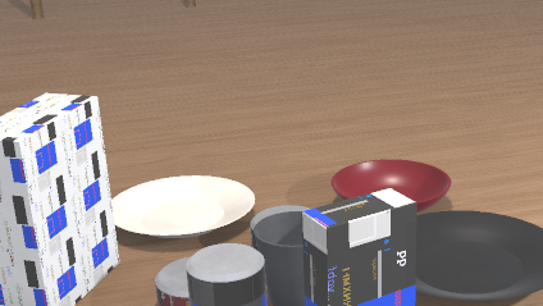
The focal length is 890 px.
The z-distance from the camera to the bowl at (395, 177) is one thousand one hundred eighty-nine millimetres.
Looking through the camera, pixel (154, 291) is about nine hundred sixty-three millimetres away.
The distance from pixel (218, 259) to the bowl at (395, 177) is four hundred eighty-three millimetres.
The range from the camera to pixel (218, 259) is seven hundred fifty-eight millimetres.
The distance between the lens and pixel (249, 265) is seven hundred forty-four millimetres.
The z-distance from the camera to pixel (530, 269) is nine hundred forty-six millimetres.
